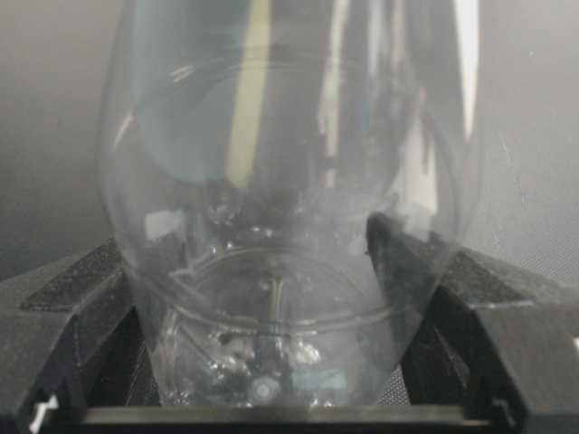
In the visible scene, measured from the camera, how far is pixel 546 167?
0.21m

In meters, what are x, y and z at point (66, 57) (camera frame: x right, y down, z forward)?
(-0.076, -0.056, 0.206)

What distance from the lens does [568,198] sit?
0.21 m

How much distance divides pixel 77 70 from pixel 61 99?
13 millimetres

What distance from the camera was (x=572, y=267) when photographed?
0.639ft

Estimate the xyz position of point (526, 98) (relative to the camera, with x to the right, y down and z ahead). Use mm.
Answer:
(98, -45, 227)

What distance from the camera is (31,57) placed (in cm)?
20.4

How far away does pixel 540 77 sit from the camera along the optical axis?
0.23m

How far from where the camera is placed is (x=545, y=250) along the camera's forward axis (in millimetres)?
198

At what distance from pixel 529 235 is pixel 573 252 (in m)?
0.01

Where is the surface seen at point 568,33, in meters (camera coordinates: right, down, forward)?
(0.123, -0.076, 0.242)

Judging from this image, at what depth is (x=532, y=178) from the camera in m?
0.21

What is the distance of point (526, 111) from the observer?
223 mm

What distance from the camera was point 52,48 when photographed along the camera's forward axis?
207 millimetres
